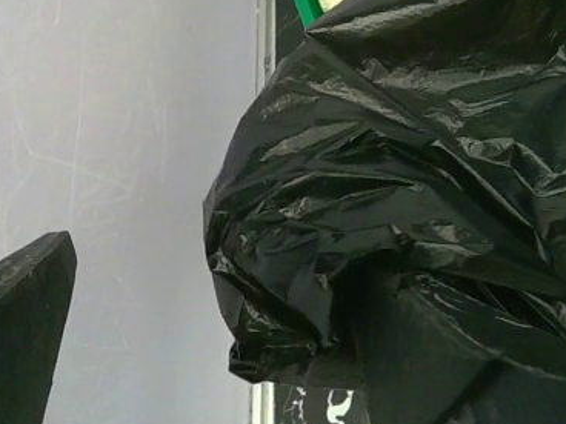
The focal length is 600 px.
depth reading for pixel (320, 189): 0.129 metres
deeper object, pixel (426, 143) vs pixel (189, 312): pixel (189, 312)
pixel (151, 171) or pixel (229, 206) farther away: pixel (151, 171)
pixel (20, 300) depth: 0.106 metres
